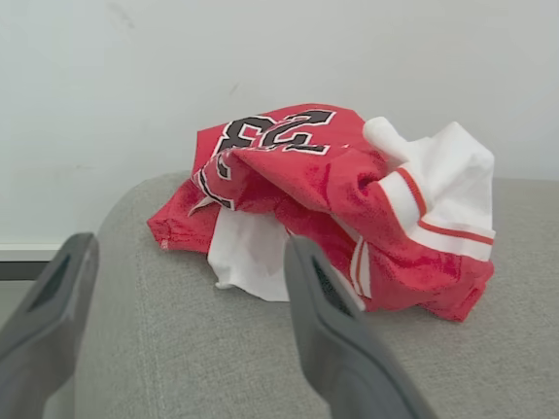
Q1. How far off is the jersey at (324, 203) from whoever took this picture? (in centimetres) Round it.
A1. I'd say 23 centimetres.

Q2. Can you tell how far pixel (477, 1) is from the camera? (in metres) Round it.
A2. Around 0.71 metres.

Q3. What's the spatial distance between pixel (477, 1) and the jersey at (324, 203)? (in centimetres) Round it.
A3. About 61 centimetres apart.

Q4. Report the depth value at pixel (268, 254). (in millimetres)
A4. That's 307 millimetres.

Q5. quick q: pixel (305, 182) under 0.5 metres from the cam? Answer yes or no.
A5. Yes

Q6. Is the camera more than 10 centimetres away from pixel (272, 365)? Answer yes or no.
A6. Yes

